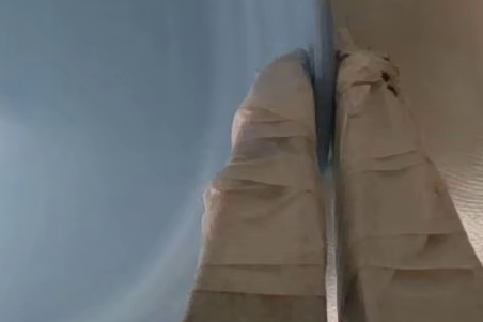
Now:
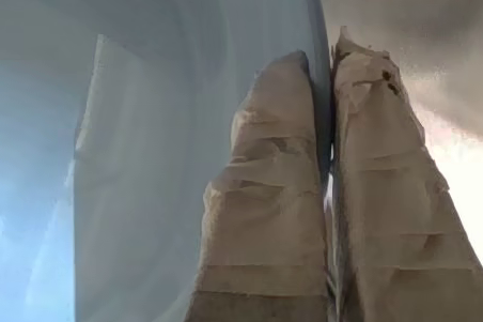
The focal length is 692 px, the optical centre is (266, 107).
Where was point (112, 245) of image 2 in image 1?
out of view
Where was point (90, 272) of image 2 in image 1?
out of view
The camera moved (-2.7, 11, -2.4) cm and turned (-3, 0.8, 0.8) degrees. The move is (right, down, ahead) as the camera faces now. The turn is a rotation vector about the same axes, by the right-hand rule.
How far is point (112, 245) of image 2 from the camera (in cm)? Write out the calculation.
Match in image 1: out of view, so can't triangulate
Depth by eye ≈ 18.4 cm
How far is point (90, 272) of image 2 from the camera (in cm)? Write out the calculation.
Match in image 1: out of view, so can't triangulate
Depth by eye ≈ 18.7 cm
